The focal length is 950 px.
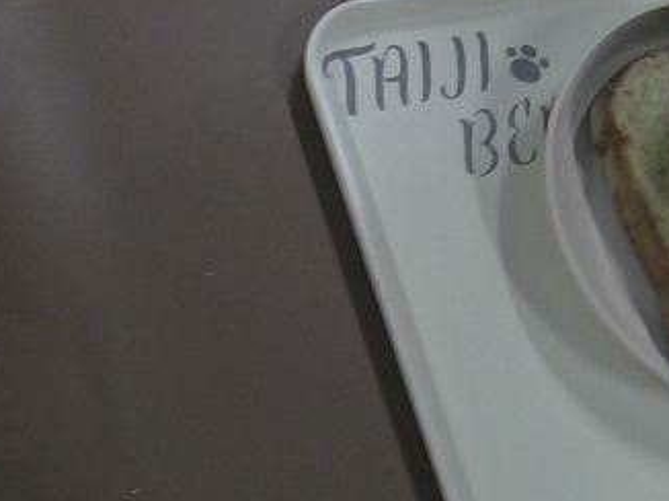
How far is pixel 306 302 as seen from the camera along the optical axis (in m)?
0.39

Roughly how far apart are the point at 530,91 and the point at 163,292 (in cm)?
19.6

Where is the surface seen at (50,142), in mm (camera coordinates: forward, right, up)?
(391, -116, 44)

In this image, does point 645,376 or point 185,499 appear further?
point 645,376

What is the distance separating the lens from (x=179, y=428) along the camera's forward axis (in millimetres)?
366

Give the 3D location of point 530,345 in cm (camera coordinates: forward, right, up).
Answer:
(41.0, 8.4, -4.1)

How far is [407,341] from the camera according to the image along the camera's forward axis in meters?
0.40

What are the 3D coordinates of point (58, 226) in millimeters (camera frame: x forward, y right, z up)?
(381, -110, 9)

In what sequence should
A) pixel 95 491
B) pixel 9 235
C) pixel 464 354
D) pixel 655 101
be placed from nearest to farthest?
pixel 95 491
pixel 9 235
pixel 464 354
pixel 655 101

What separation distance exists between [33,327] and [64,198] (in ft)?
0.18

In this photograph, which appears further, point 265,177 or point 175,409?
point 265,177

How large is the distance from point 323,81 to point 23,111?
127mm

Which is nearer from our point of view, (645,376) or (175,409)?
(175,409)

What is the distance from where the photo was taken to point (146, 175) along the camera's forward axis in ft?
1.30

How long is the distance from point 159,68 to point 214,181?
55 mm

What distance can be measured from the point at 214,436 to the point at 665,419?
19.6 centimetres

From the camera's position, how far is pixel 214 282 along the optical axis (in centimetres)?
38.8

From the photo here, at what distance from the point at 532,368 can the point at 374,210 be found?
95 mm

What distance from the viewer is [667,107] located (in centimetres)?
43.9

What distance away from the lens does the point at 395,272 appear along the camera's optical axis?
406mm

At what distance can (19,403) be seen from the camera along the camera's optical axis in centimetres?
35.5

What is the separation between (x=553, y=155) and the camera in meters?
0.43

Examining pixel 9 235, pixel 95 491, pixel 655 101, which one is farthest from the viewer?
pixel 655 101
